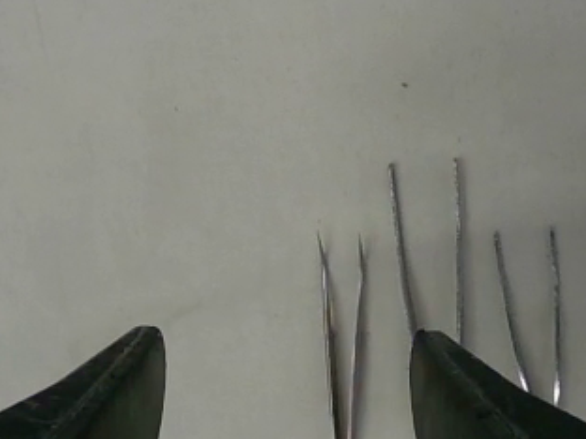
- Can you estimate how far the surface at <414, 128> is from the surface at <461, 179>? A rough figure will do. Tell me briefly.
- Straight line: 2 centimeters.
- Can you estimate how far the surface at <51, 21> is from the surface at <292, 23>? A rough figure will do. Tell me briefly.
- Straight line: 9 centimeters.
- Can you estimate how far the surface at <117, 331> is from the surface at <327, 331>? A rough figure will do. Tell me briefly.
- Straight line: 8 centimeters.
- Can you tell if the surface at <461, 179> is closer to the camera than the surface at <51, 21>? (Y/N)
- Y
- Guess how far the surface at <327, 331> is from the lens. A rough figure will do. Answer in a sentence.
- It's roughly 25 centimeters from the lens.
- For this photo, is the surface at <292, 23> or the surface at <117, 331> closer to the camera? Answer in a sentence.
- The surface at <292, 23> is closer.
